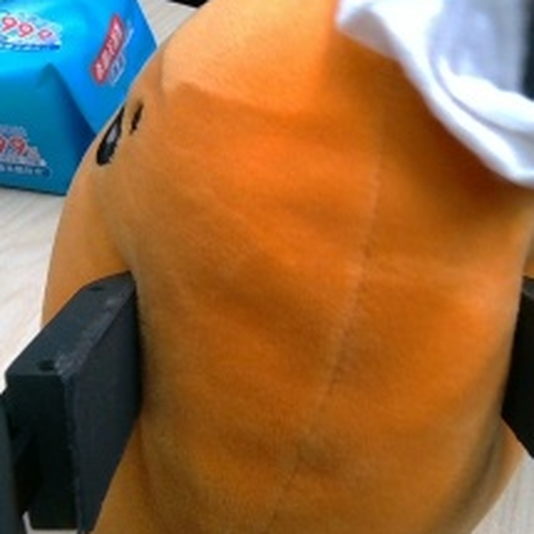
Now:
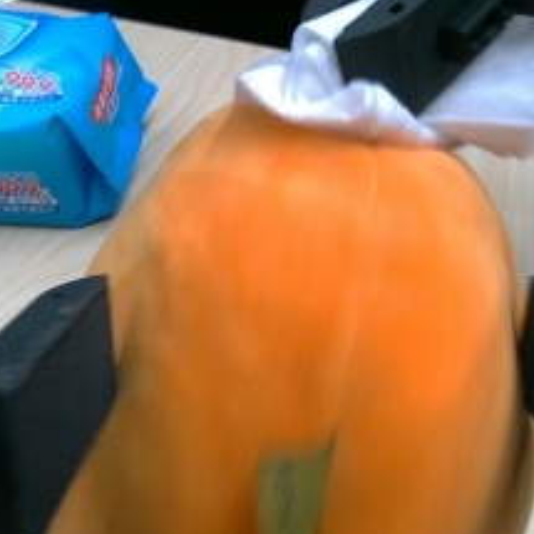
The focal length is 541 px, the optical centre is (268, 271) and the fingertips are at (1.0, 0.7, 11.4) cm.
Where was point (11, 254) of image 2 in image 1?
out of view
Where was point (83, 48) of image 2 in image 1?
[90, 2]
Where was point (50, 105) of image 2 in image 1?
[46, 55]
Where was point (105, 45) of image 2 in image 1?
[116, 4]
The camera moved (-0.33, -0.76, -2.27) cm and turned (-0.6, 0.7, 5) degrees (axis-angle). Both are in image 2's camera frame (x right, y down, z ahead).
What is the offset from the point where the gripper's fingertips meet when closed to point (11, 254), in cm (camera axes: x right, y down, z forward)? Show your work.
Same point in image 1: out of view, so can't triangulate
Depth ≈ 25.0 cm
Right of the camera = (x - centre x) * depth / focal length = (11 - 268) * 25.0 / 541 = -11.9 cm
Down from the camera = (y - centre y) * depth / focal length = (254 - 271) * 25.0 / 541 = -0.8 cm
Offset = (right, down, depth) - fingertips = (-11.9, -0.8, 25.0) - (1.0, 0.7, 11.4) = (-12.9, -1.5, 13.6) cm
Between the fingers? no
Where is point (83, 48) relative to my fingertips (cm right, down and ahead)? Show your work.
Same point in image 1: (90, 2)
Lens distortion: small
With the camera's turn undone = (90, 2) rotated by (0.6, -0.7, -5) degrees = (58, 11)
Disparity in y = 11 - 48 = -37 px
Pixels from centre = 11 - 271 = -260 px
Depth = (focal length * move down - pixels from centre * move ahead) / disparity = (541 * (-0.76) - (-260) * (-2.27)) / (-37) = (-411.16 - 590.2) / (-37) = -1001.36 / (-37) = 27.1 cm
Right of the camera = (x - centre x) * depth / focal length = (83 - 268) * 27.1 / 541 = -9.3 cm
Down from the camera = (y - centre y) * depth / focal length = (48 - 271) * 27.1 / 541 = -11.2 cm
Offset = (right, down, depth) - fingertips = (-9.3, -11.2, 27.1) - (1.0, 0.7, 11.4) = (-10.3, -11.9, 15.7) cm
Between the fingers? no
